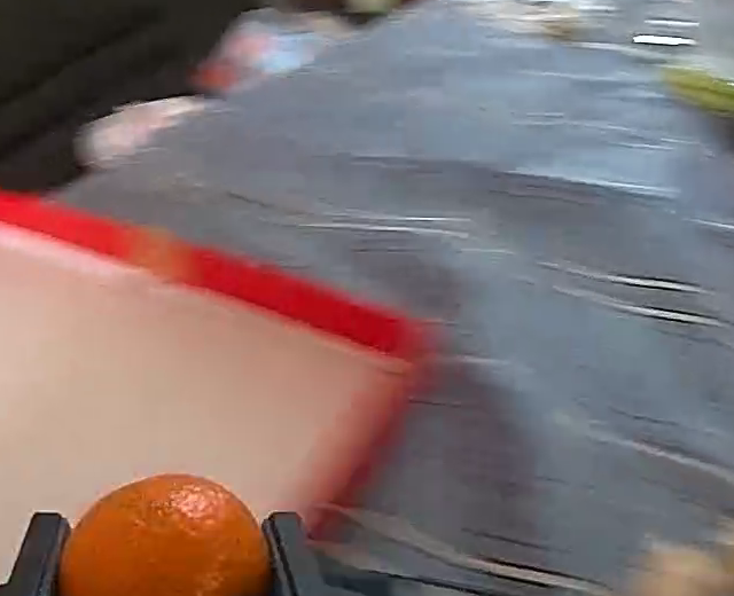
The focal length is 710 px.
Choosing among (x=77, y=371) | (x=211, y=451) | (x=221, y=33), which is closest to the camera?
(x=211, y=451)

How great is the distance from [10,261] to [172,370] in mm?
123

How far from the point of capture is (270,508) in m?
0.199

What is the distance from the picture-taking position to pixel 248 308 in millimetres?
265

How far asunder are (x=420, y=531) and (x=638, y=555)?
65 mm

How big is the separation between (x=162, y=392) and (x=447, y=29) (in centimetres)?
40.7

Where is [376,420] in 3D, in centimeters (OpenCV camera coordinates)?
(0.3, 3.4, 19.8)

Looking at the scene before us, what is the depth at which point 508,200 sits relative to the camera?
330mm

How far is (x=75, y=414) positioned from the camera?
227 millimetres

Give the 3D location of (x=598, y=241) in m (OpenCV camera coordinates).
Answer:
(0.103, -0.026, 0.300)

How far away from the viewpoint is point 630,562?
176mm

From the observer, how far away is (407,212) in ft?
1.071

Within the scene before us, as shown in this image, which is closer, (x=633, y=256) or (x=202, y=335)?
(x=202, y=335)

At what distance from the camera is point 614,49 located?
19.20 inches

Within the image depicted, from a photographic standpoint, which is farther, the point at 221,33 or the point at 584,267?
the point at 221,33

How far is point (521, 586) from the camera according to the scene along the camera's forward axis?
0.586ft

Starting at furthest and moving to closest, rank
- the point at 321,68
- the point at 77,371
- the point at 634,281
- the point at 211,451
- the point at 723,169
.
the point at 321,68
the point at 723,169
the point at 634,281
the point at 77,371
the point at 211,451

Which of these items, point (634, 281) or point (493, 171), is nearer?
point (634, 281)

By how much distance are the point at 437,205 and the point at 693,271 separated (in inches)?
4.80

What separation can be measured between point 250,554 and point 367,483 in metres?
0.110

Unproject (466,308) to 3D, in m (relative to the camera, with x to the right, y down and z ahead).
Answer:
(0.037, 0.004, 0.261)

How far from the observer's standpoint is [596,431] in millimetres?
219

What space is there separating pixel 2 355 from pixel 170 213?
0.389ft
